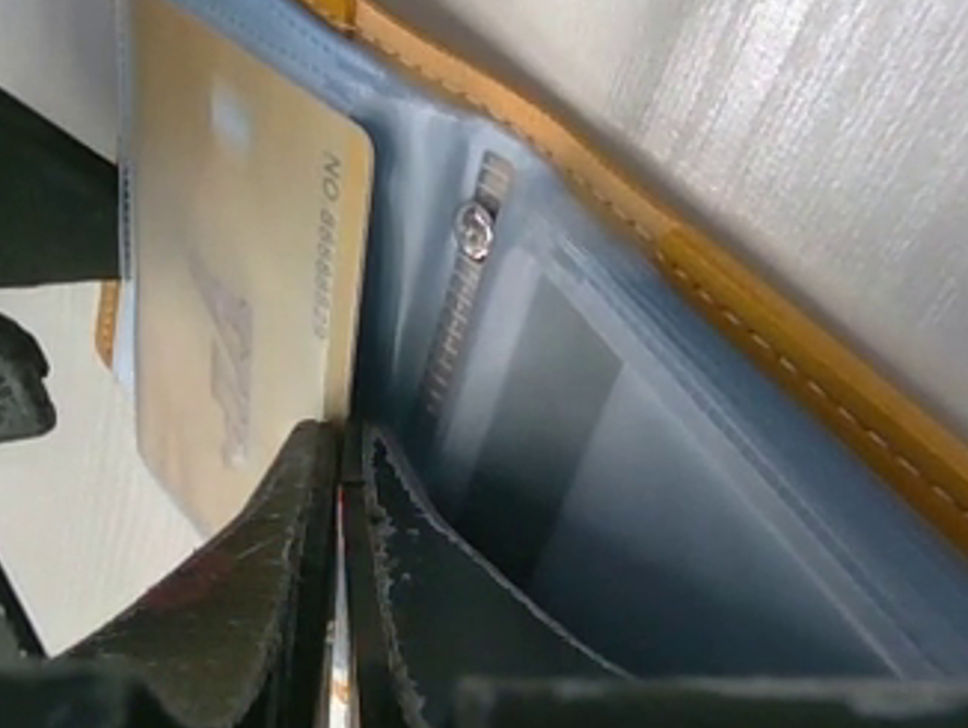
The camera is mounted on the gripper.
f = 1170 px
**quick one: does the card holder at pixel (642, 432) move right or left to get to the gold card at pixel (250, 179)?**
left

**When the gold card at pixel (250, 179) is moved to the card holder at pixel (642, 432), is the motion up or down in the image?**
down

